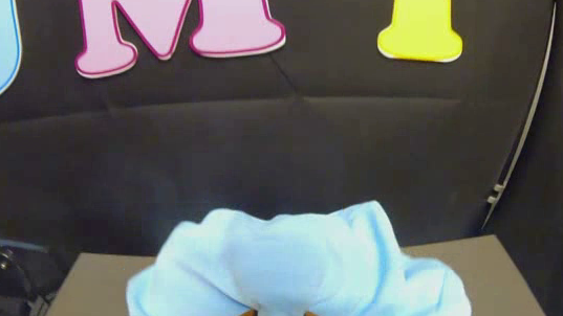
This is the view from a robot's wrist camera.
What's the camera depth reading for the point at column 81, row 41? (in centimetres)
46 cm
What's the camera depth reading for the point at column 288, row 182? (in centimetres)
62 cm
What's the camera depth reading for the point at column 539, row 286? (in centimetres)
58 cm
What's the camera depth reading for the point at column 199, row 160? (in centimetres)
59 cm
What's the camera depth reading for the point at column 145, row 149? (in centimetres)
57 cm
